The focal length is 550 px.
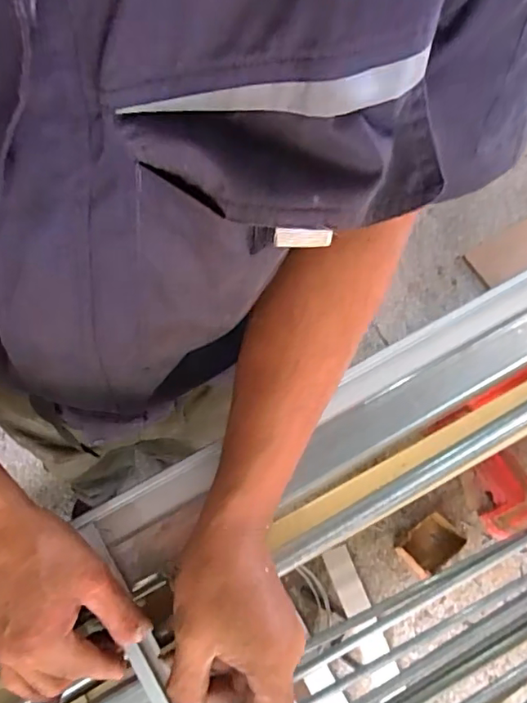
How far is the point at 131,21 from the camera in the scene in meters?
0.20

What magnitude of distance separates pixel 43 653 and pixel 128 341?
190 millimetres

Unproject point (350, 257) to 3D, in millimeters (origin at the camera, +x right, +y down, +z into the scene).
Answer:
(53, -55, 361)

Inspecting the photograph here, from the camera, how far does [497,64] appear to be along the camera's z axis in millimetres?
296

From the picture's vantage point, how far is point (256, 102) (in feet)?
0.78

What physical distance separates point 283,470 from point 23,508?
166 mm

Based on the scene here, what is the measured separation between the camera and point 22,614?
0.29 m

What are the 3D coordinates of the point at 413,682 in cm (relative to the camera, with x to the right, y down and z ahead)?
(29.3, 64.6, 100.2)

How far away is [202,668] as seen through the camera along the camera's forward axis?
0.30m

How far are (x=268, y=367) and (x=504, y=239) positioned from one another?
177.2 cm

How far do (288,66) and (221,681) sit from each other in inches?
13.25

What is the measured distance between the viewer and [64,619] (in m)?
0.30

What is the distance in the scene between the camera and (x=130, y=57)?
21.5 cm

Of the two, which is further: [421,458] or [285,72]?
[421,458]

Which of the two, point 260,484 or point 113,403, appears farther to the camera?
point 113,403

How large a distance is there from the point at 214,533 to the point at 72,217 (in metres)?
0.19

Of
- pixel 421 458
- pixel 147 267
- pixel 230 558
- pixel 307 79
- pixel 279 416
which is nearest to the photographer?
pixel 307 79

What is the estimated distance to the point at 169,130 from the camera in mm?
227

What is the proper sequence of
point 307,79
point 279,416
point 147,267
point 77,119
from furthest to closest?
point 279,416
point 147,267
point 77,119
point 307,79

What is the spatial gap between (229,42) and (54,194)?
103mm

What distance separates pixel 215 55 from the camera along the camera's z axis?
22.8 centimetres

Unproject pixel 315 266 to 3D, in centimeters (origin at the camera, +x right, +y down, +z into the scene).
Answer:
(3.2, -5.0, 36.4)

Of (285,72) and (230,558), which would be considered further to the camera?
(230,558)
